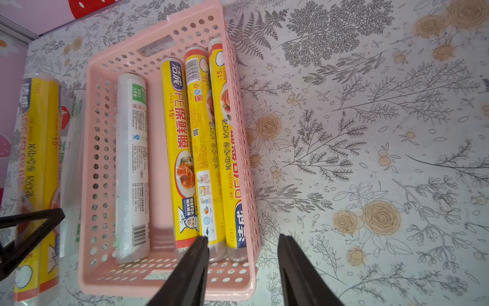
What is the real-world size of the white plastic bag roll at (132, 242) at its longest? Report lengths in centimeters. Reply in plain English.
In real life, the white plastic bag roll at (132, 242) is about 30.0cm long.
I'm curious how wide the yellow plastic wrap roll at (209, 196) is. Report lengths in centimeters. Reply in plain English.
A grasp on the yellow plastic wrap roll at (209, 196) requires a jaw opening of about 3.6cm.
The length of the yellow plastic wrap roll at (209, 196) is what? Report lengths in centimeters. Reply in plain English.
The longest visible dimension of the yellow plastic wrap roll at (209, 196) is 30.2cm.
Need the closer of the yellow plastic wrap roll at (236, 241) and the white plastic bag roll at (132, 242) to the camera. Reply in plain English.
Looking at the yellow plastic wrap roll at (236, 241) and the white plastic bag roll at (132, 242), what sits nearer the lens is the yellow plastic wrap roll.
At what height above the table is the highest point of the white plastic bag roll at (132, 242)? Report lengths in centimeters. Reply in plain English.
Measured up from the table, the highest point of the white plastic bag roll at (132, 242) is at 4.8cm.
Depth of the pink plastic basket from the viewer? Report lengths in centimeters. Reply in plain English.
The camera sees the pink plastic basket at a depth of 28.9cm.
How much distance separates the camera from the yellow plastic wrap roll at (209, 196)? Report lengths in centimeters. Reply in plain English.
The distance from the camera to the yellow plastic wrap roll at (209, 196) is 24.5cm.
